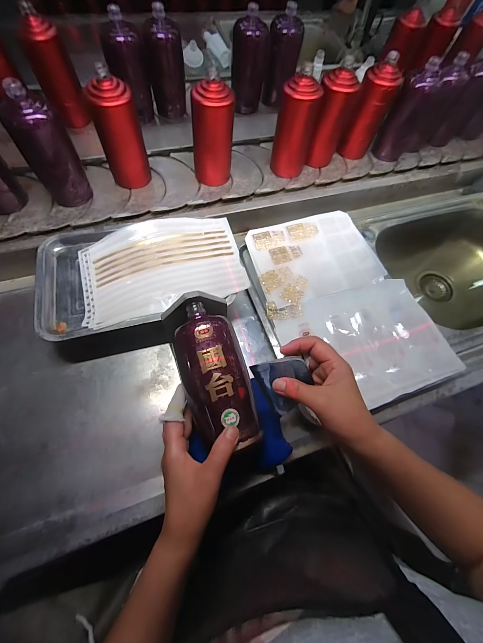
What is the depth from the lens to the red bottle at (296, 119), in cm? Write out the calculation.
Edges: (308, 74), (281, 178)
Actual size across the line of sight ≈ 22.7 cm
Size in pixels = √((308 - 281)² + (178 - 74)²) = 107 px
Focal length ≈ 270 px
Depth = focal length × actual size / size in pixels = 270 × 22.7 / 107 = 57.3 cm
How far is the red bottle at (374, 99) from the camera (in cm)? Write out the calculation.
Edges: (395, 51), (348, 159)
Actual size across the line of sight ≈ 27.1 cm
Size in pixels = √((395 - 348)² + (159 - 51)²) = 118 px
Depth = focal length × actual size / size in pixels = 270 × 27.1 / 118 = 62.0 cm
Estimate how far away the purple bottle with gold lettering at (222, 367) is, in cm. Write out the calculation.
Edges: (192, 301), (238, 450)
Actual size across the line of sight ≈ 19.1 cm
Size in pixels = √((238 - 192)² + (450 - 301)²) = 156 px
Depth = focal length × actual size / size in pixels = 270 × 19.1 / 156 = 33.1 cm
